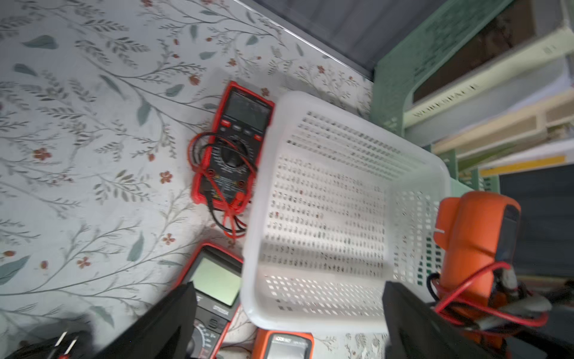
| the red multimeter at (242,120) left/right of gripper | left |
| the white perforated basket at (351,188) left/right of gripper | right |
| the orange multimeter at (278,344) left/right of gripper | left |
| the red-booted black ANENG multimeter at (212,268) left/right of gripper | left |
| the white perforated basket at (351,188) distance to camera (m) | 0.40 |
